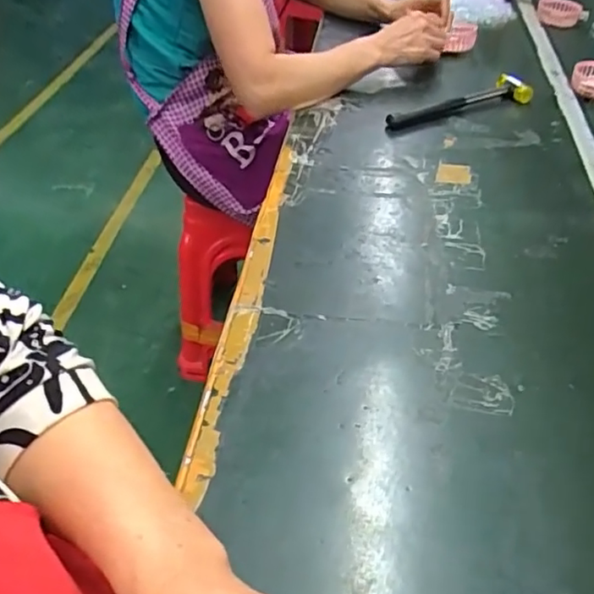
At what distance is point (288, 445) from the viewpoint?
433 millimetres

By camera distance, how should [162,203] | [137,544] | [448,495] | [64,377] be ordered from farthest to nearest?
[162,203] → [448,495] → [64,377] → [137,544]

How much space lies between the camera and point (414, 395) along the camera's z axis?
0.461 metres

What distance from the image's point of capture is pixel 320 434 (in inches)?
17.35

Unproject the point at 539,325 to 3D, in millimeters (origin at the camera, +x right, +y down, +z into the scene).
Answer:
(230, 28, 517)

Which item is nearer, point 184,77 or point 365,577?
point 365,577

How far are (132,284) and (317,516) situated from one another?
127.4 cm

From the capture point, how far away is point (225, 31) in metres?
0.816

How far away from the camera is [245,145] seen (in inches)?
37.83

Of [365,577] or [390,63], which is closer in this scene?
[365,577]

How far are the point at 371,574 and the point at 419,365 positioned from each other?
18.9cm

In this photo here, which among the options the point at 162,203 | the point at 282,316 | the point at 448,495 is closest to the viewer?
the point at 448,495

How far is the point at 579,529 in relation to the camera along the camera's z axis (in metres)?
0.367

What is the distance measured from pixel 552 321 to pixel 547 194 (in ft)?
0.687

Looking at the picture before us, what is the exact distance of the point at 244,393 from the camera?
0.475m

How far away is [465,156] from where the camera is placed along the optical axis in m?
0.738

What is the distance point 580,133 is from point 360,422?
58.2 cm

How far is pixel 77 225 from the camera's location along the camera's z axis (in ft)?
6.147

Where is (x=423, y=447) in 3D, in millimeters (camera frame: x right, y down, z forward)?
(100, 118, 425)

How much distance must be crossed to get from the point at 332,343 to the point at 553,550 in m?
0.249

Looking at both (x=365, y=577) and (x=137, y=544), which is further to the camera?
(x=365, y=577)

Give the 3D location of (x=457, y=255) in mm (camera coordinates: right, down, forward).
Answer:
(173, -43, 599)

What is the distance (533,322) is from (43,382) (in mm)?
414
